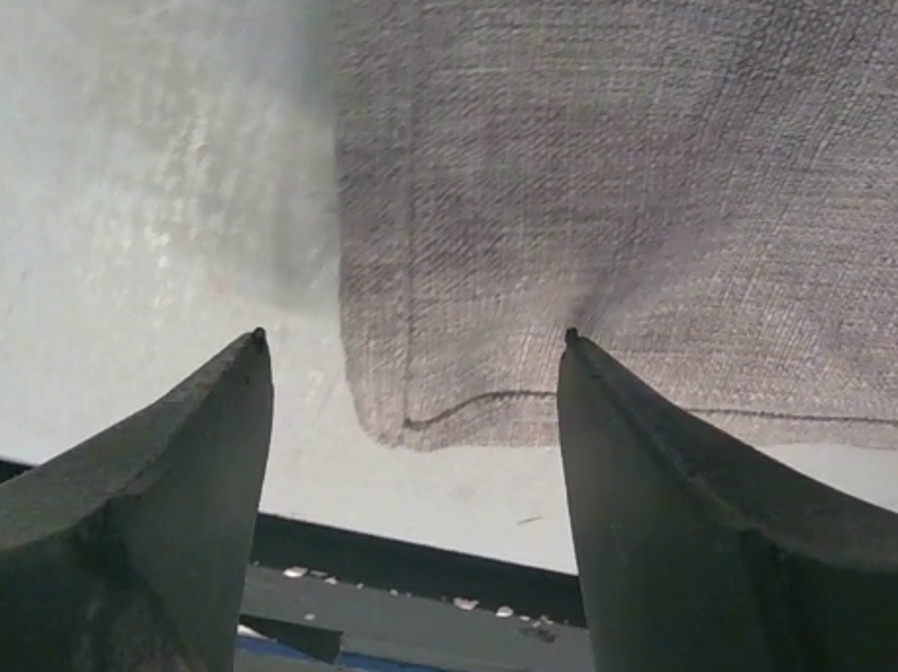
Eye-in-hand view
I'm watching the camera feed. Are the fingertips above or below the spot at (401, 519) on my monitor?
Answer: above
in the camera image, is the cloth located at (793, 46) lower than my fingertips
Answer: no
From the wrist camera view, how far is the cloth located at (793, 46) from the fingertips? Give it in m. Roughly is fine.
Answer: 0.08 metres
